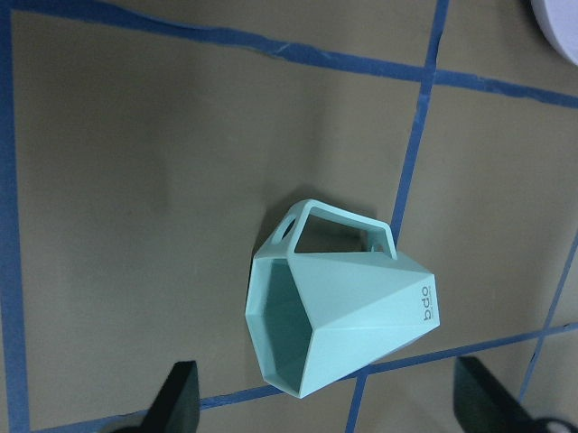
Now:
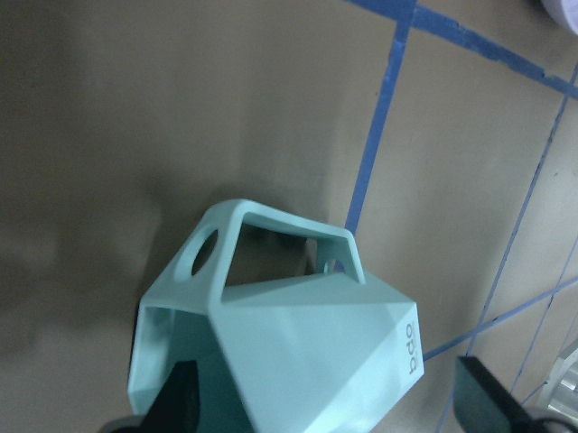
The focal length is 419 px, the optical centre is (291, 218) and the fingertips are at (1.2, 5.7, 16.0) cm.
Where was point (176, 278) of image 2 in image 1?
[272, 243]
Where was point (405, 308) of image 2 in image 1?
[423, 275]
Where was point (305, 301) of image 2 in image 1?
[347, 261]
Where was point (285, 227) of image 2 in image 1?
[340, 218]
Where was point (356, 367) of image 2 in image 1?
[376, 300]
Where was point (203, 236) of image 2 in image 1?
[288, 221]
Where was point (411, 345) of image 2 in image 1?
[426, 301]
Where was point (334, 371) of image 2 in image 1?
[360, 298]
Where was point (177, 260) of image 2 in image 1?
[273, 234]
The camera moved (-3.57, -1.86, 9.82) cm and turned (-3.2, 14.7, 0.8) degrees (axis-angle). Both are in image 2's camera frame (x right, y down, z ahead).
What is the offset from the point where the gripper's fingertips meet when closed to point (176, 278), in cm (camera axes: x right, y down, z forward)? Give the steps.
In image 1: (272, 243)
Lens distortion: small
Corrected for the turn = (272, 243) rotated by (3.2, -14.7, -0.8) degrees = (161, 221)
Disparity in y = 221 - 278 = -57 px
Pixels from centre = 221 - 218 = 3 px
Depth = (focal length * move down - pixels from centre * move ahead) / disparity = (419 * (-1.86) - 3 * 9.82) / (-57) = (-779.34 - 29.46) / (-57) = -808.8 / (-57) = 14.2 cm
Right of the camera = (x - centre x) * depth / focal length = (176 - 291) * 14.2 / 419 = -3.9 cm
Down from the camera = (y - centre y) * depth / focal length = (278 - 218) * 14.2 / 419 = 2.0 cm
From the fingertips = (right, down, depth) - fingertips = (-3.9, 2.0, 14.2) - (1.2, 5.7, 16.0) = (-5.1, -3.7, -1.8) cm
Between the fingers? no
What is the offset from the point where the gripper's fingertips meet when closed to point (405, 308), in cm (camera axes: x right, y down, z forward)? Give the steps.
In image 1: (423, 275)
Lens distortion: small
Corrected for the turn = (423, 275) rotated by (3.2, -14.7, -0.8) degrees = (312, 248)
Disparity in x = 312 - 405 = -93 px
Pixels from centre = 312 - 291 = 21 px
Depth = (focal length * move right - pixels from centre * move ahead) / disparity = (419 * (-3.57) - 21 * 9.82) / (-93) = (-1495.83 - 206.22) / (-93) = -1702.05 / (-93) = 18.3 cm
Right of the camera = (x - centre x) * depth / focal length = (405 - 291) * 18.3 / 419 = 5.0 cm
Down from the camera = (y - centre y) * depth / focal length = (308 - 218) * 18.3 / 419 = 3.9 cm
From the fingertips = (right, down, depth) - fingertips = (5.0, 3.9, 18.3) - (1.2, 5.7, 16.0) = (3.8, -1.8, 2.3) cm
Between the fingers? no
